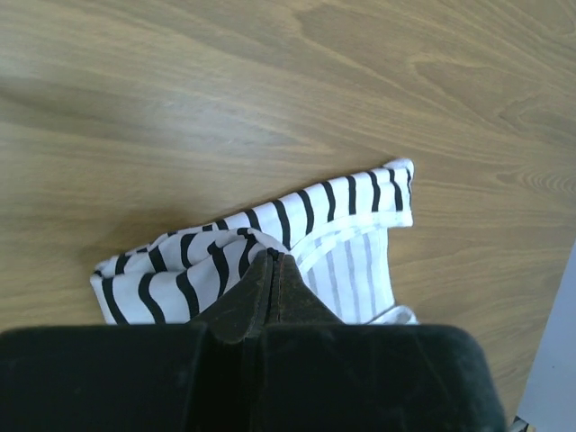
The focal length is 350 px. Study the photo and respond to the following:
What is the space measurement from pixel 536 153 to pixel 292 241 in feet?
1.107

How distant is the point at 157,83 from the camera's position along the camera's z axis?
172 millimetres

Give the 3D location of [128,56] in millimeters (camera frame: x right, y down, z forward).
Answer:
(-76, -77, 162)

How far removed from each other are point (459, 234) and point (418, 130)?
0.131 m

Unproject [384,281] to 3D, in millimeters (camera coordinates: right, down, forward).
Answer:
(81, 52, 303)

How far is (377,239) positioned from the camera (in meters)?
0.281

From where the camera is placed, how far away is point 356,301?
11.37 inches

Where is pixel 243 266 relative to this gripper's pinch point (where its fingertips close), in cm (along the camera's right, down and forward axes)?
(-1.7, 0.6, 2.0)

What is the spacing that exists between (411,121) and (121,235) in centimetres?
22.2

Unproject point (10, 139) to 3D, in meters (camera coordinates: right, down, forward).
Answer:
(-0.118, -0.034, 0.147)

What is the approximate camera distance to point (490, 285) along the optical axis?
42.0 centimetres

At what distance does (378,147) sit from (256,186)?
0.342 ft

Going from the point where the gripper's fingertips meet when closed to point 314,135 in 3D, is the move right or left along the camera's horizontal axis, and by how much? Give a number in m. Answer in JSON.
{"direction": "right", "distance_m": 0.021}

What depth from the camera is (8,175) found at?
0.150 m

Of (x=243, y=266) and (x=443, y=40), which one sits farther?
(x=443, y=40)

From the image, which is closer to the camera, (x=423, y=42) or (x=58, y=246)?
(x=58, y=246)

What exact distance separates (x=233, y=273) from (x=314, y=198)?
8.5 cm

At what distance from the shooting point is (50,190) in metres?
0.159

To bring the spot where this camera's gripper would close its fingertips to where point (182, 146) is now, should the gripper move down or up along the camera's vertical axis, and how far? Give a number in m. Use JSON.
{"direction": "up", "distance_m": 0.056}

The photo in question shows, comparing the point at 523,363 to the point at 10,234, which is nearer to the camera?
the point at 10,234

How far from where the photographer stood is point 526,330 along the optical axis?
521 mm

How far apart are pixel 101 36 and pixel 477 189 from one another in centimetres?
33.8

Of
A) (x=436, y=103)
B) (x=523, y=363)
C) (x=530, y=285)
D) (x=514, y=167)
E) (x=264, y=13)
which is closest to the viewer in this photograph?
(x=264, y=13)

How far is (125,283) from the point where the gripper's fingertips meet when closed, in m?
0.082

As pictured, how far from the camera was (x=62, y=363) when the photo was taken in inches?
1.24

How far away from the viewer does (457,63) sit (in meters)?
0.286

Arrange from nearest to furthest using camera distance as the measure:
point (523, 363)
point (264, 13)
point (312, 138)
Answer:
point (264, 13) < point (312, 138) < point (523, 363)
